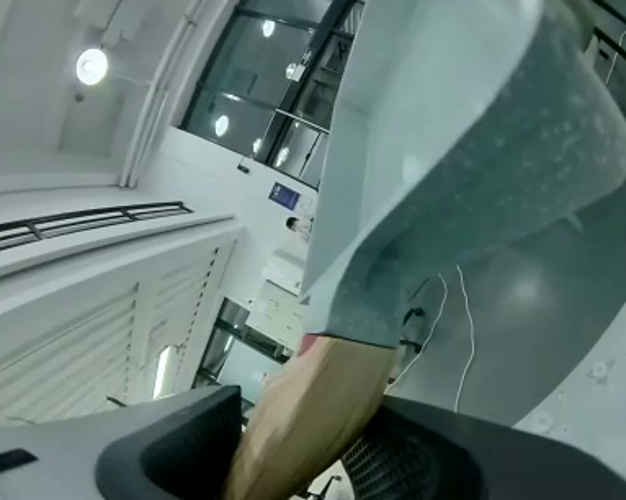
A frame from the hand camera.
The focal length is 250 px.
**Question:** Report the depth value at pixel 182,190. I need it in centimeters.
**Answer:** 427.2 centimeters.

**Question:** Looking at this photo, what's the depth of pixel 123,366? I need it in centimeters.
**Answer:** 261.7 centimeters.

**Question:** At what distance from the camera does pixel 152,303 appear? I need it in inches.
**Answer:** 98.0 inches.

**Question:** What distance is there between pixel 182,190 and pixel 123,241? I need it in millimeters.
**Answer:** 2614 millimeters.

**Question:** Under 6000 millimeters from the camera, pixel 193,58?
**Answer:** Yep.

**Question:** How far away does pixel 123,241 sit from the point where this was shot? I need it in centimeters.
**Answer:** 196.9 centimeters.

